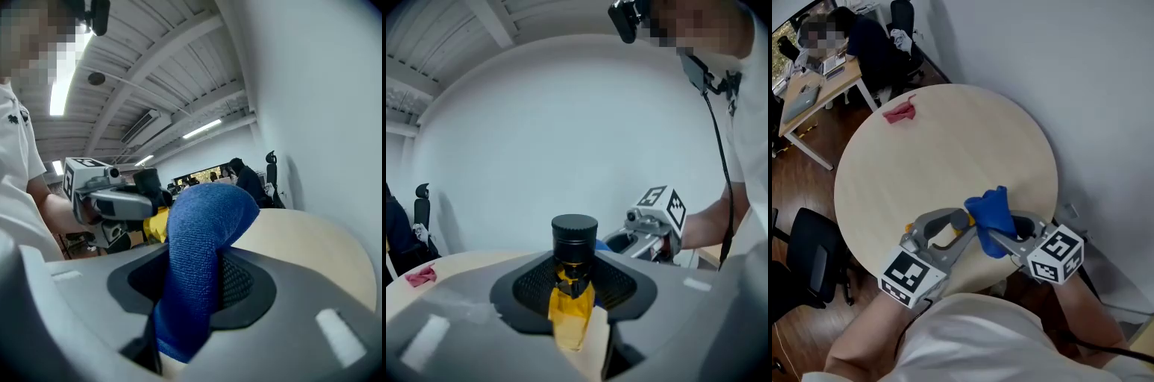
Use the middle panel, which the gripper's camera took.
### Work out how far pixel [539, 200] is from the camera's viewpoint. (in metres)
0.73 metres

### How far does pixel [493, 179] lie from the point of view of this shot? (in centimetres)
73 centimetres

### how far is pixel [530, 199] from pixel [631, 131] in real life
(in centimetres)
84 centimetres

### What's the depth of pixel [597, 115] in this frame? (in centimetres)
69 centimetres

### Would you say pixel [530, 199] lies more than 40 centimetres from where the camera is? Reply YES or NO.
YES

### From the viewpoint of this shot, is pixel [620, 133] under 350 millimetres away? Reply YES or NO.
NO

